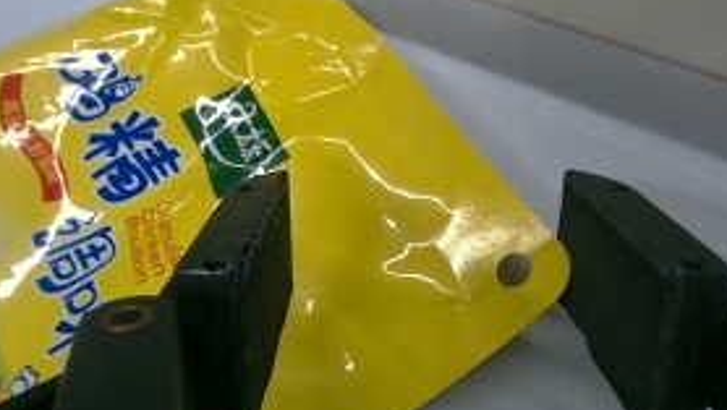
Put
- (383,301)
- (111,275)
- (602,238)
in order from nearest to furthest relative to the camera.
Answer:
(602,238) → (383,301) → (111,275)

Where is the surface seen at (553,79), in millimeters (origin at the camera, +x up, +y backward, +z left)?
(31, -139, -47)

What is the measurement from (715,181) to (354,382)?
8.7 centimetres

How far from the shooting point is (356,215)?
0.342ft

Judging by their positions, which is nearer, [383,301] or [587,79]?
[383,301]

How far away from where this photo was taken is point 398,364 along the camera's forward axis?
0.358 ft

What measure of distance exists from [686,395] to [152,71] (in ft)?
0.450

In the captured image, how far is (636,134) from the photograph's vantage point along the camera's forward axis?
0.128 m

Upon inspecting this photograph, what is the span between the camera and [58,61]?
153 millimetres

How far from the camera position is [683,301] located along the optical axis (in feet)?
0.219

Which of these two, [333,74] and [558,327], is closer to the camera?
[558,327]

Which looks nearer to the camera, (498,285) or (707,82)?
(498,285)

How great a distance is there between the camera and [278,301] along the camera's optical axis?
0.289 ft

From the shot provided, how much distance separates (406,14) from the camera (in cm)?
15.7

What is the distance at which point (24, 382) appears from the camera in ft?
0.390

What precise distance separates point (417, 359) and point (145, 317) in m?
0.056

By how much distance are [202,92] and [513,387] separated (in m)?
0.101

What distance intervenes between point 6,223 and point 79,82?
4.1 centimetres

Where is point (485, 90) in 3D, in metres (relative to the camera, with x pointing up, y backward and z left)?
(0.029, -0.142, -0.031)

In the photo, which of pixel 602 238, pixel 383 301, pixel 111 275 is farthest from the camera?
pixel 111 275

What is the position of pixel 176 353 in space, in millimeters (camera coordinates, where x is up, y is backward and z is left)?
(-16, -62, 20)

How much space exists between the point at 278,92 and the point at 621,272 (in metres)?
0.093

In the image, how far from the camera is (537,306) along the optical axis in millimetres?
88
